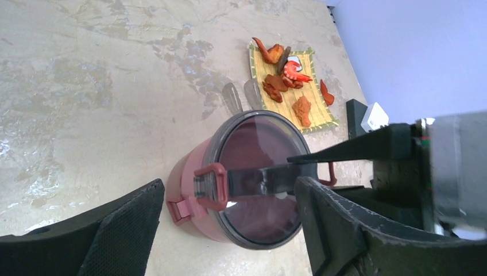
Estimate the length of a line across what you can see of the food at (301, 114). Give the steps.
Actual span ≈ 6.5 cm
Endpoints: (301, 96), (301, 125)
Apparent span = 125 - 96 = 29 px
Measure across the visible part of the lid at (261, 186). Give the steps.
Actual span ≈ 13.7 cm
Endpoints: (254, 111), (268, 248)
Apparent span = √((268 - 254)² + (248 - 111)²) = 138 px
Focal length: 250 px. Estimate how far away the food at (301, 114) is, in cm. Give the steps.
Distance = focal length · actual span / apparent span = 250 · 6.5 / 29 = 56.0 cm
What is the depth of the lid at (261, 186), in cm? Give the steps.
Distance = focal length · actual span / apparent span = 250 · 13.7 / 138 = 24.8 cm
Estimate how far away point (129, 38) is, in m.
0.420
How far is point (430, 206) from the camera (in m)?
0.134
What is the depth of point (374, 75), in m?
0.811
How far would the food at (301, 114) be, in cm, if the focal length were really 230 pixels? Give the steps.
Distance = focal length · actual span / apparent span = 230 · 6.5 / 29 = 51.6 cm
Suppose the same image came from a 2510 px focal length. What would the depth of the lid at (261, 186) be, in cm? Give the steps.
Distance = focal length · actual span / apparent span = 2510 · 13.7 / 138 = 249.2 cm
